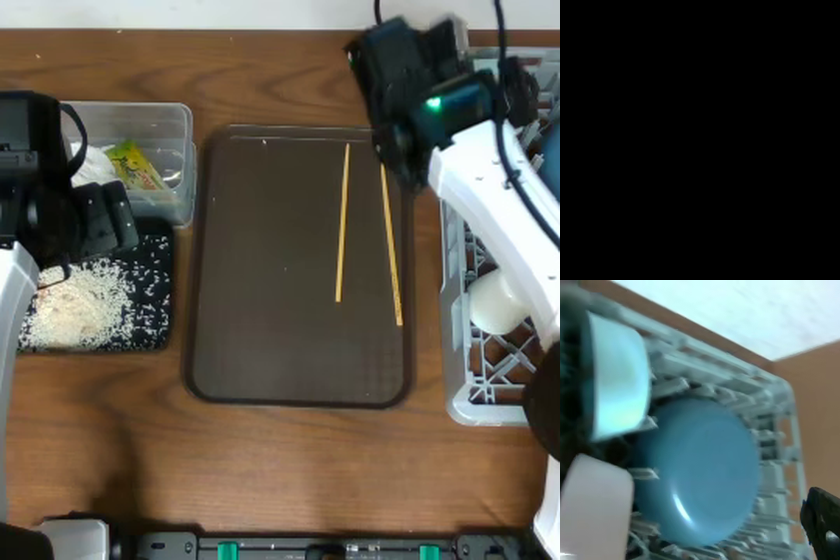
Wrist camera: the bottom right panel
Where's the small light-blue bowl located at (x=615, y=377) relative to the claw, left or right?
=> Left.
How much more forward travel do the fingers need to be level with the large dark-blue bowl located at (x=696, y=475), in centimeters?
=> 16.2 cm.
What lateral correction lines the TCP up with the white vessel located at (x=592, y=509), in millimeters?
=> 59 mm to the left.
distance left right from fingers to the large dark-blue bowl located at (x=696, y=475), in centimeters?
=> 2.4 cm to the right.
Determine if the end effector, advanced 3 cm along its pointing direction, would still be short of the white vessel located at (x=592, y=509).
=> Yes.
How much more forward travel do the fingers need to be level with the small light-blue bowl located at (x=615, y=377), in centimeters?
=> 11.8 cm.
